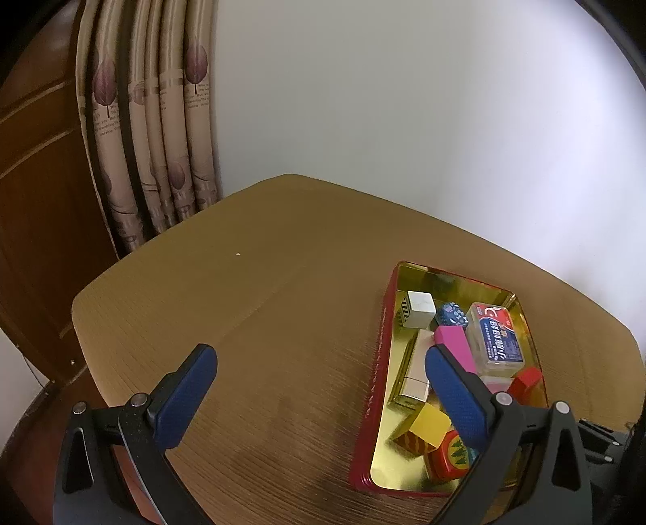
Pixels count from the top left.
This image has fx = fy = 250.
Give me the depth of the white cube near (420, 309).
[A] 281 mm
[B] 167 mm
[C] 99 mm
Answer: A
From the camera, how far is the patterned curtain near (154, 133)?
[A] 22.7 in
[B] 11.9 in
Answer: A
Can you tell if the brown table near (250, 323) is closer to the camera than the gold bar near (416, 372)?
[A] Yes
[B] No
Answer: B
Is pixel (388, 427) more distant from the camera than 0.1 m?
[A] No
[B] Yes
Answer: B
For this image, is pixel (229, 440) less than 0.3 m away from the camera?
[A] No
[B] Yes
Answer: B
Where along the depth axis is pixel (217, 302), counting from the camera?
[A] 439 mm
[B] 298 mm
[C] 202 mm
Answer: B
